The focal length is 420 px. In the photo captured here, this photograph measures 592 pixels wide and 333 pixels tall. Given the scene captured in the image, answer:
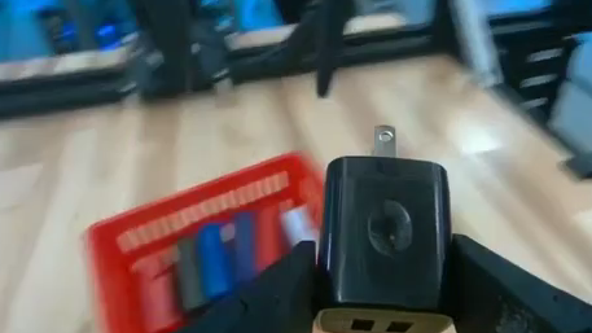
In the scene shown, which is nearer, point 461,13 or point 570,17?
point 461,13

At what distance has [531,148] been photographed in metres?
0.39

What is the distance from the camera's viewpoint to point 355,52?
0.57 meters

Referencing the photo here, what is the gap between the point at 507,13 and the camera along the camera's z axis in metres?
0.63

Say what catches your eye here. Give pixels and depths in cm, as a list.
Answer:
- black plug-in charger (385, 241): 9.3 cm

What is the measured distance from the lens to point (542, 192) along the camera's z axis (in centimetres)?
33.8

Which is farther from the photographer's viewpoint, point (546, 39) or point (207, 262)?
point (546, 39)

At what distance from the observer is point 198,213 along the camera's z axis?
30.2 centimetres

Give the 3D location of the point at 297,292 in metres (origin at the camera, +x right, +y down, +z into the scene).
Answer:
(0.000, 0.023, 0.077)

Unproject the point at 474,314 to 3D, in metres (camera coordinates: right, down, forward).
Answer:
(0.036, 0.030, 0.080)

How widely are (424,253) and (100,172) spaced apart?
39.7 cm

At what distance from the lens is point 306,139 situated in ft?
1.45

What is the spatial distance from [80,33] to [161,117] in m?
1.56

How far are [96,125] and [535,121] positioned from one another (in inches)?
19.18

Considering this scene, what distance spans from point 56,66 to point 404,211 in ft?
2.18

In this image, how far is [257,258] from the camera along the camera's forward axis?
0.883ft

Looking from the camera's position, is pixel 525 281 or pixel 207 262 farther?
pixel 207 262

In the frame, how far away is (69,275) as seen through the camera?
32.5 cm
